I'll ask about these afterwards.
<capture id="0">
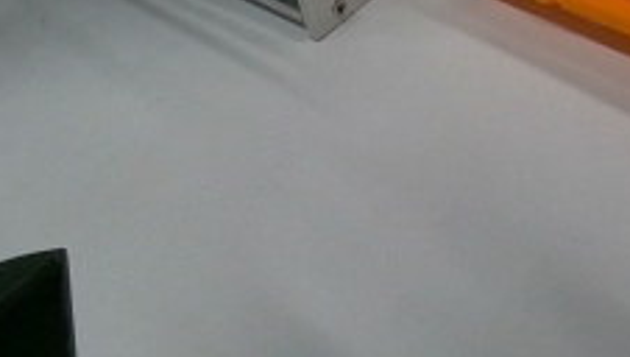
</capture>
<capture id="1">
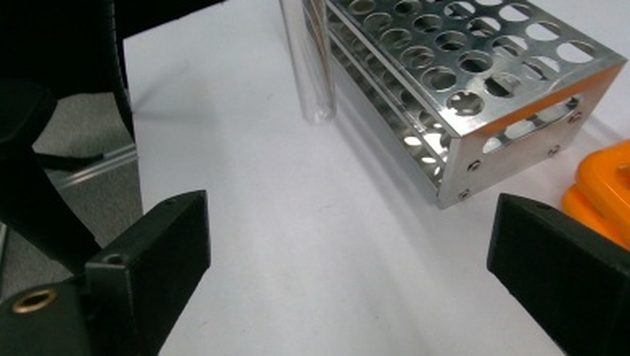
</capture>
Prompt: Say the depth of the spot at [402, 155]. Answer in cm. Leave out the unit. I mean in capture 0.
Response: 21.9

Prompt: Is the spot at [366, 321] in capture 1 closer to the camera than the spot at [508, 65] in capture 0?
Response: yes

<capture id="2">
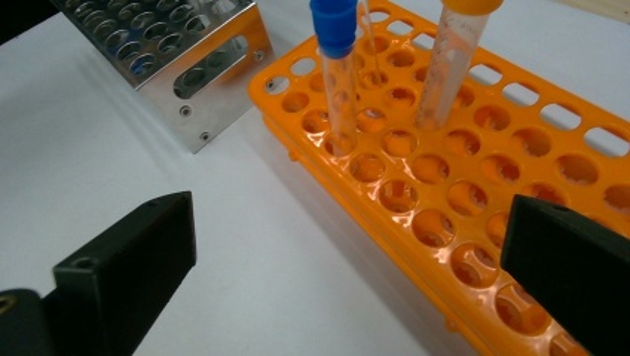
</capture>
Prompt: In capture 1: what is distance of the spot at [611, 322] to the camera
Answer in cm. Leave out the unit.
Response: 6.1

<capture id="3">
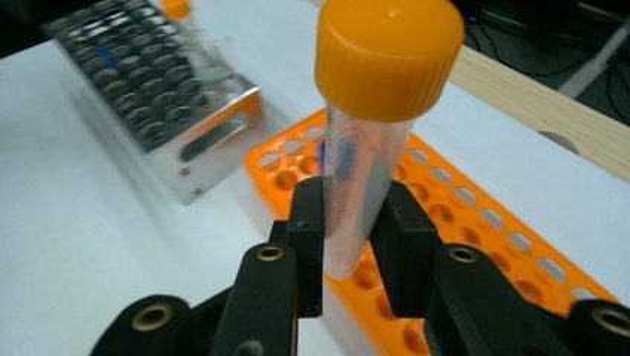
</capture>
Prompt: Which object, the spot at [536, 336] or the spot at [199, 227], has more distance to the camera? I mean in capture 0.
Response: spot at [199, 227]

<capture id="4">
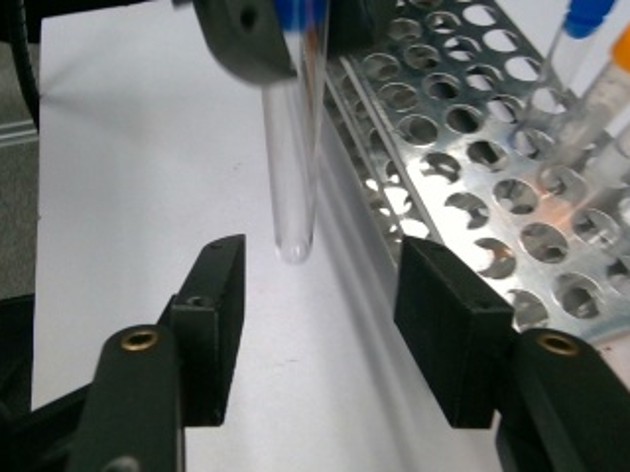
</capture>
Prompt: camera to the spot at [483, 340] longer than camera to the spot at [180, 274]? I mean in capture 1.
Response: yes

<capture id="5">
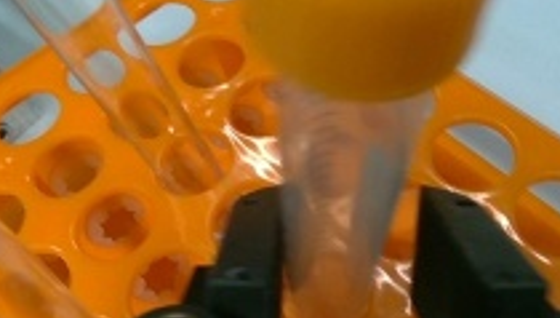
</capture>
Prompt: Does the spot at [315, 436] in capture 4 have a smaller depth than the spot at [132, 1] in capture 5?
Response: no

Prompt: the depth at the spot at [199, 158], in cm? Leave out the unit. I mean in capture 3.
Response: 26.8

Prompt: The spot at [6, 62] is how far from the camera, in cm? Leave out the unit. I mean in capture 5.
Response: 24.1

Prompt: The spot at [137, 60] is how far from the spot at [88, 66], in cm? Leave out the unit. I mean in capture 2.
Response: 20.2

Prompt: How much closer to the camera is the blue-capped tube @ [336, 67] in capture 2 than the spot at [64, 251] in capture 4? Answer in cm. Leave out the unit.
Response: 11.9

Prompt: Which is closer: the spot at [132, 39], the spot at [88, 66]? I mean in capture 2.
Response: spot at [132, 39]

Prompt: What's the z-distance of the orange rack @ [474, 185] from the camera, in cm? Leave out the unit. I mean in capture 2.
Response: 15.4

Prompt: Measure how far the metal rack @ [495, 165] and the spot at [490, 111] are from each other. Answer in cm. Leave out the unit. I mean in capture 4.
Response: 3.4

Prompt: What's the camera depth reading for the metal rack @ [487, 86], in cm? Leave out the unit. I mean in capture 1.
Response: 19.0

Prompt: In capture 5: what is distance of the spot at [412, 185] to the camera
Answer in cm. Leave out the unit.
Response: 12.4

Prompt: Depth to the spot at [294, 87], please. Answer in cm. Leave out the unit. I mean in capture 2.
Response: 20.9

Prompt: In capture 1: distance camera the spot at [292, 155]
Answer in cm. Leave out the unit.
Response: 28.2

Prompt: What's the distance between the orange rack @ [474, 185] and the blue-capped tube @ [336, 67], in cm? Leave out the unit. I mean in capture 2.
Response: 8.7

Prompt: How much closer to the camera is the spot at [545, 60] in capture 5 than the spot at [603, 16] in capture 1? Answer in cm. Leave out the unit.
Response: 10.9

